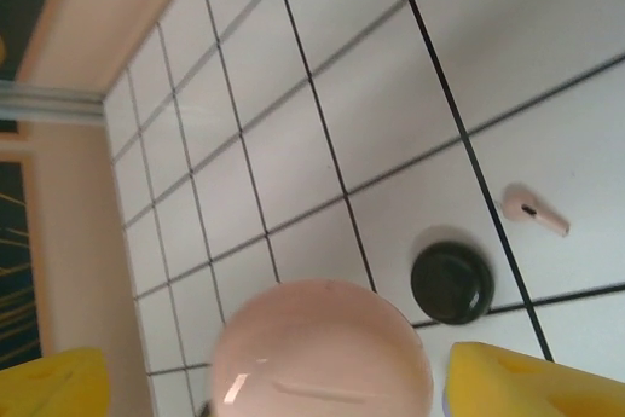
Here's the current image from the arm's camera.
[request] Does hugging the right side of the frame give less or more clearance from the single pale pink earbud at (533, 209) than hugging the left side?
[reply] less
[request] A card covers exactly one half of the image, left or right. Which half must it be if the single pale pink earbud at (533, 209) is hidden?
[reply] right
